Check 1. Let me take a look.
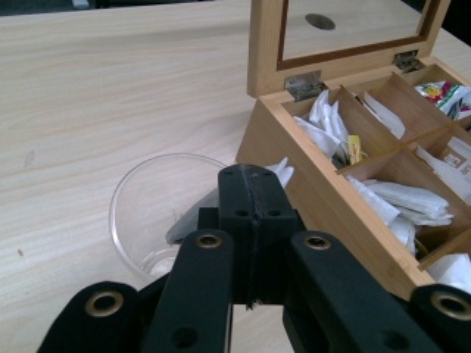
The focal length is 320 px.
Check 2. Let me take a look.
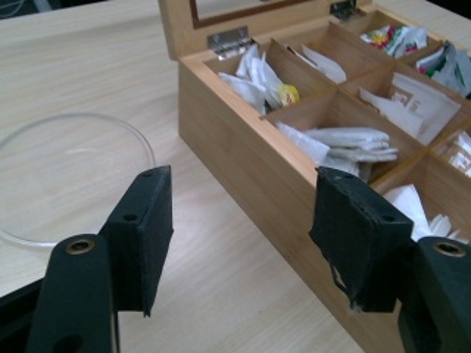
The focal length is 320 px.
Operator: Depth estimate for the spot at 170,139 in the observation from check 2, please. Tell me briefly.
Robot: Its depth is about 10.9 in.
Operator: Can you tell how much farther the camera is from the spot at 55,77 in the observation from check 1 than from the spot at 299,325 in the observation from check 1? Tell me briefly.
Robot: It's 9.4 in deeper.
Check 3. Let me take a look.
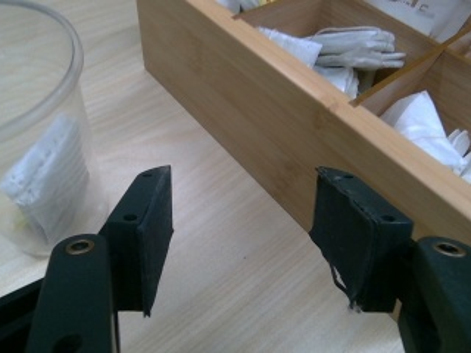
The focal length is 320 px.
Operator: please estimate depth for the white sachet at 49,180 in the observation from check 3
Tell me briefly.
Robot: I'd estimate 4.2 in.
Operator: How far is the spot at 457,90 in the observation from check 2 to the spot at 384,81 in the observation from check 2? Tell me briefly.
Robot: I'd say 1.9 in.
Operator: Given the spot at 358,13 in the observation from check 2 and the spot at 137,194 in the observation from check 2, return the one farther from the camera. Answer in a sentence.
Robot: I'd go with the spot at 358,13 in the observation from check 2.
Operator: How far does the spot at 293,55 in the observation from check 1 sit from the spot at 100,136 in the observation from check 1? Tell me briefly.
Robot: The distance is about 7.0 in.
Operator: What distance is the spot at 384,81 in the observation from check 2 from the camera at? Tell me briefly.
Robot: It's about 10.2 in away.
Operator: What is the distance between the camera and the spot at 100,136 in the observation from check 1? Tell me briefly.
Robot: About 11.0 in.
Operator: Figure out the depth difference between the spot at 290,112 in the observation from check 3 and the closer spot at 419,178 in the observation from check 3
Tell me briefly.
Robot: 1.2 in behind.
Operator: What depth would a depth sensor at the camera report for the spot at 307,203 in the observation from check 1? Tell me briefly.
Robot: It's roughly 9.0 in from the lens.
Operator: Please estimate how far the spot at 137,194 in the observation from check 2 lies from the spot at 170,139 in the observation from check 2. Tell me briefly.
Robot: About 7.9 in, straight-line.
